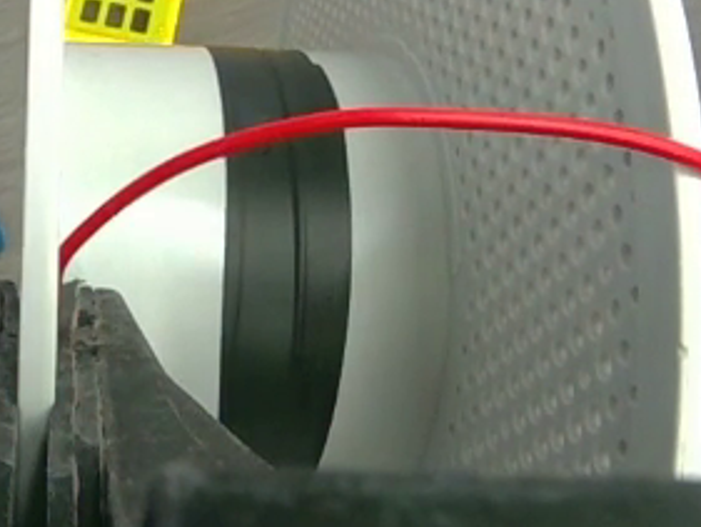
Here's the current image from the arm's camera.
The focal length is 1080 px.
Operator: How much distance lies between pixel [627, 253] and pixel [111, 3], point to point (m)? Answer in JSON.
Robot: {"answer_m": 0.507}
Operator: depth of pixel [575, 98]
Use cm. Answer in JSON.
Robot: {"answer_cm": 13.6}
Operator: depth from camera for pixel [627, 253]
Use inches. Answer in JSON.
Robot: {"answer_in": 5.0}
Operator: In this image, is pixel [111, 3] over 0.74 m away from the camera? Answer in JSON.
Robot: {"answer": false}
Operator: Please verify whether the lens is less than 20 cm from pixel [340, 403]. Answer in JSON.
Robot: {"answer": true}
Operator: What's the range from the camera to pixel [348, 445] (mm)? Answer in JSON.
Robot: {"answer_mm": 174}
